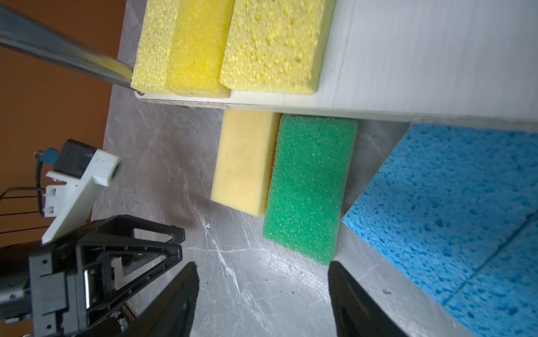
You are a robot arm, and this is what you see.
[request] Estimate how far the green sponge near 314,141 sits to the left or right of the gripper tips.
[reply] right 1.9 inches
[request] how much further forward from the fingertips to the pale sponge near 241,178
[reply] 4.7 inches
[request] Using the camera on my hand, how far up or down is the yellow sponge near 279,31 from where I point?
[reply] up 4.1 inches
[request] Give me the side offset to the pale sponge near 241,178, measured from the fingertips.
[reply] left 0.8 inches
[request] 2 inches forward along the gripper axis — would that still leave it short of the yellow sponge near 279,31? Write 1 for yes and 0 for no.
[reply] 1
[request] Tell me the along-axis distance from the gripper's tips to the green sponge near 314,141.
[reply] 3.9 inches
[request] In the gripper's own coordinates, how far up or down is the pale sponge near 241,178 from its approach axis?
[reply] down 0.8 inches
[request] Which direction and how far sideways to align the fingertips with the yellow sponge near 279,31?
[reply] right 0.5 inches
